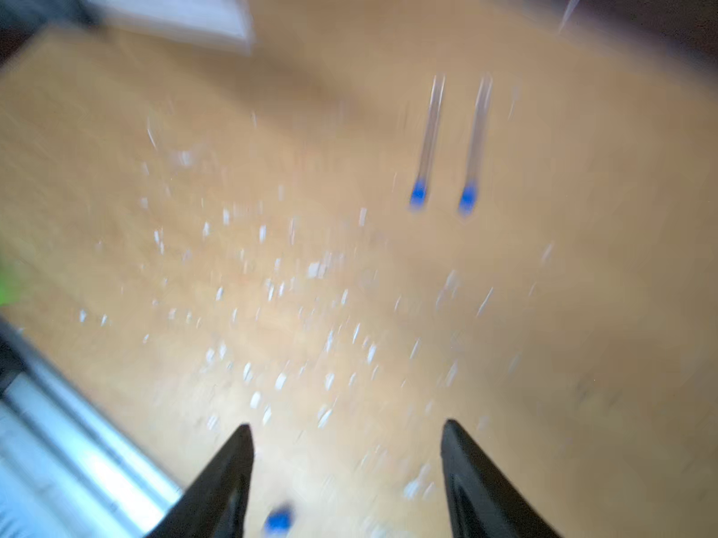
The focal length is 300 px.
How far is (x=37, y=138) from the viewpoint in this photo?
373mm

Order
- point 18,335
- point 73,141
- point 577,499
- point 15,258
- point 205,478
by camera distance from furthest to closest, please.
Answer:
point 73,141 > point 15,258 > point 18,335 > point 577,499 > point 205,478

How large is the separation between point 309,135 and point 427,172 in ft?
0.492

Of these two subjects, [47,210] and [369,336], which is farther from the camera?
[47,210]

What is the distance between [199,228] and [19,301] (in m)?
0.216

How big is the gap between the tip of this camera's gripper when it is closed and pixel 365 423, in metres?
0.216

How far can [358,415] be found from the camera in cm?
29.3

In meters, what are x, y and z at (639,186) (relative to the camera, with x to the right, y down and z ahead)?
(0.312, -0.086, 0.355)

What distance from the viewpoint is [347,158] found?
36.2 centimetres

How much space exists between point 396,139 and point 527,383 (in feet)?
0.928

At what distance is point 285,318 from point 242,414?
0.097 metres

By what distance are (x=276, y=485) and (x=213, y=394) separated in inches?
3.98

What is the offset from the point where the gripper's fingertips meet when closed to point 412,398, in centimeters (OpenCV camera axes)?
(5.7, 6.8, 20.2)

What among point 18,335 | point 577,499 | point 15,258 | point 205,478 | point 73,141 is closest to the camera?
point 205,478

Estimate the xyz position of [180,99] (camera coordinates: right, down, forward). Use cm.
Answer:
(-23.8, -21.0, 38.5)

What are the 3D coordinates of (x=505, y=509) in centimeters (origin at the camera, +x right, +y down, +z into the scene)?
(3.0, 4.6, 6.4)

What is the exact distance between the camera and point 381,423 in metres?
0.292

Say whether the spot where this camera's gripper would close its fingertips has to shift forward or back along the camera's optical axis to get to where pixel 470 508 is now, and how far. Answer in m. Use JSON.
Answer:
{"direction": "back", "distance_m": 0.018}

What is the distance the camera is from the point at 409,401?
29.7cm

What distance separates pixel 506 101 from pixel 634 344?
0.934ft

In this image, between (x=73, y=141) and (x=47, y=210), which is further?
(x=73, y=141)

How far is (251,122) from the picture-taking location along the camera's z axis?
0.375 m

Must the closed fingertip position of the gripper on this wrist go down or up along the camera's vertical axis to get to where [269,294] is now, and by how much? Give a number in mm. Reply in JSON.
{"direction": "up", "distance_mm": 24}

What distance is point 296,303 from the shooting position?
320mm

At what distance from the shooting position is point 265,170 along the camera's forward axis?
0.358 meters

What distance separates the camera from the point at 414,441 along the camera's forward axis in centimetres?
28.8
